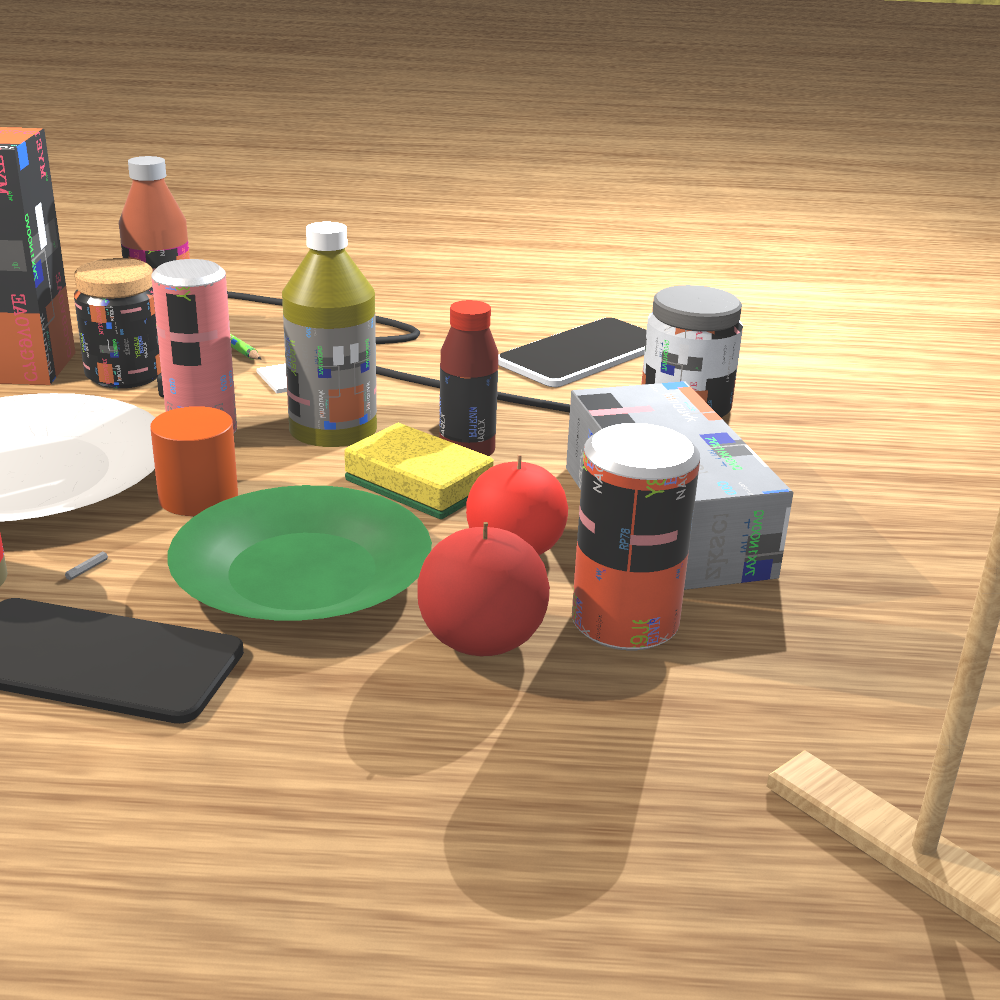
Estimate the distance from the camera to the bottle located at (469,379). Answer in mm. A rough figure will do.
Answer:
The bottle located at (469,379) appears at a camera distance of 918 mm.
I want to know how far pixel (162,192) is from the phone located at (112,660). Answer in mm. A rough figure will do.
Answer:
The phone located at (112,660) lies at a distance from pixel (162,192) of about 494 mm.
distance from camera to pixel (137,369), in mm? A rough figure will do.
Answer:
Pixel (137,369) appears at a camera distance of 1036 mm.
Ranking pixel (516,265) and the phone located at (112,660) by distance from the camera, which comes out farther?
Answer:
Of the pair pixel (516,265) and the phone located at (112,660), the one farther out is pixel (516,265).
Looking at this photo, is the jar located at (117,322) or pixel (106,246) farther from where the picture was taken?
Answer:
Of the jar located at (117,322) and pixel (106,246), the more distant from the viewpoint is pixel (106,246).
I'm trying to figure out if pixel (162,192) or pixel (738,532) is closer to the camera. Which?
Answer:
Out of pixel (162,192) and pixel (738,532), closest to the camera is pixel (738,532).
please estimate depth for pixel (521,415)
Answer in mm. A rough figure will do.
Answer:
As far as I can tell, pixel (521,415) is 1025 mm from the camera.
